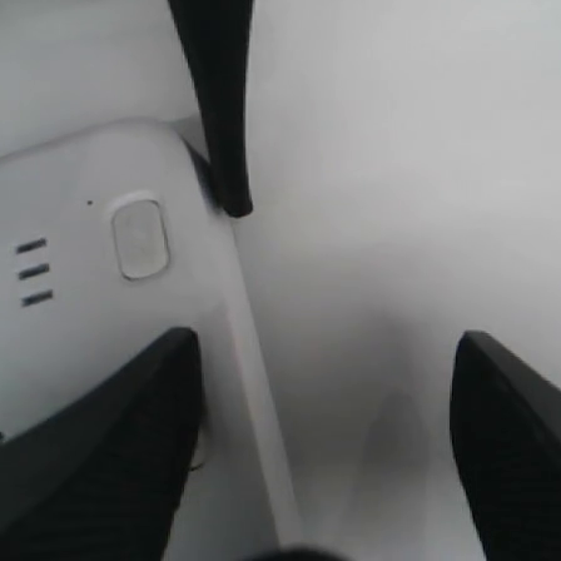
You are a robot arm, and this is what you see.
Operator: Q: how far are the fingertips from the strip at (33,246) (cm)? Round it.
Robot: 7 cm
